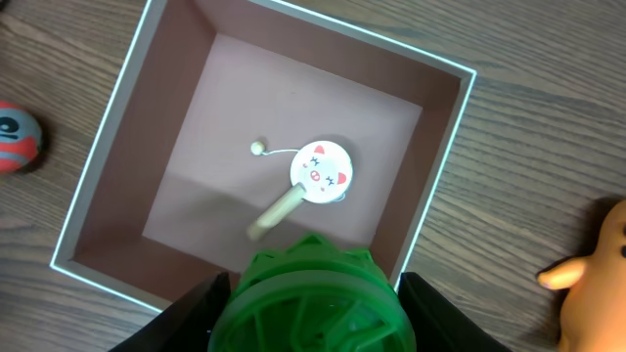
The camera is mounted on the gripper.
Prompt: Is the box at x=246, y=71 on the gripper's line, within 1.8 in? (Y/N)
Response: N.

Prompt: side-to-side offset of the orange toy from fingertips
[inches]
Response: 8.3 in right.

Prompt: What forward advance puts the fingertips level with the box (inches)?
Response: Around 8.2 in.

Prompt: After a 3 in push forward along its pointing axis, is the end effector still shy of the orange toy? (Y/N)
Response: Y.

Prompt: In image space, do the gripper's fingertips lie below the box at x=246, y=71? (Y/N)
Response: Y.

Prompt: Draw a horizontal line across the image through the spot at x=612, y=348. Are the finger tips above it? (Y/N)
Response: Y.

